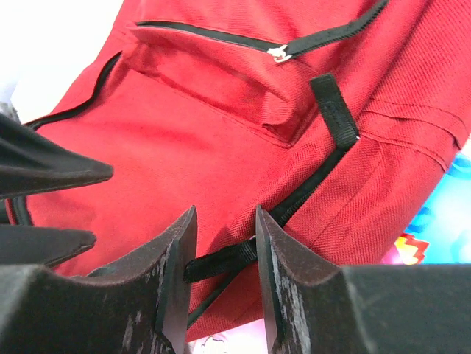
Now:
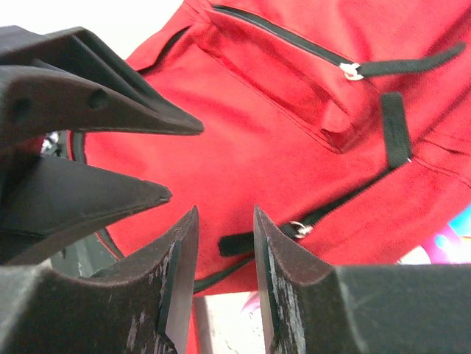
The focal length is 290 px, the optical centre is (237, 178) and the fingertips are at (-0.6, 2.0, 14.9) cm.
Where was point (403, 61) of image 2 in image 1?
[330, 30]
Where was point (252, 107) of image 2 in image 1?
[197, 120]
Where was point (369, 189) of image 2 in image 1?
[325, 179]
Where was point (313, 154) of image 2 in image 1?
[266, 155]
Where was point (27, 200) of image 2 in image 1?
out of view
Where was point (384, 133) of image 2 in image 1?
[324, 117]
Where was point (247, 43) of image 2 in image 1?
[178, 54]
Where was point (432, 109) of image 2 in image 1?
[369, 75]
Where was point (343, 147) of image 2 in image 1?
[292, 139]
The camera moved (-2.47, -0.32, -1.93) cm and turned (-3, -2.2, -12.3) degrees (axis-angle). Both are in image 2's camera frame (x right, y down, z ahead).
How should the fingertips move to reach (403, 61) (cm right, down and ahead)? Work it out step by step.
In image 1: (330, 30)
Lens distortion: small
Without the rotation = (330, 30) rotated by (3, 2.2, 12.3) degrees = (378, 34)
Parallax in y = 34 - 61 = -27 px
Pixels from centre = 34 - 178 = -144 px
Depth = (focal length · move down - pixels from centre · move ahead) / parallax = (290 · (-0.32) - (-144) · (-1.93)) / (-27) = (-92.8 - 277.92) / (-27) = -370.72 / (-27) = 13.7 cm
Right of the camera ≈ 8.0 cm
Down from the camera ≈ -5.6 cm
From the fingertips = (right, down, depth) - fingertips = (8.0, -5.6, 13.7) - (-0.6, 2.0, 14.9) = (8.6, -7.6, -1.2) cm
Would closing now pinch that exact spot? no
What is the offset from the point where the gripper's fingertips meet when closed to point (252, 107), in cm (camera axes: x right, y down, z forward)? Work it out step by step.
In image 1: (197, 120)
Lens distortion: small
Without the rotation = (197, 120) rotated by (3, 2.2, 12.3) degrees = (223, 98)
Parallax in x = 223 - 252 = -29 px
Pixels from centre = 223 - 237 = -14 px
Depth = (focal length · move right - pixels from centre · move ahead) / parallax = (290 · (-2.47) - (-14) · (-1.93)) / (-29) = (-716.3 - 27.02) / (-29) = -743.32 / (-29) = 25.6 cm
Right of the camera = (x - centre x) · depth / focal length = (252 - 237) · 25.6 / 290 = 1.3 cm
Down from the camera = (y - centre y) · depth / focal length = (107 - 178) · 25.6 / 290 = -6.3 cm
From the fingertips = (right, down, depth) - fingertips = (1.3, -6.3, 25.6) - (-0.6, 2.0, 14.9) = (1.9, -8.3, 10.7) cm
Would closing now pinch that exact spot? no
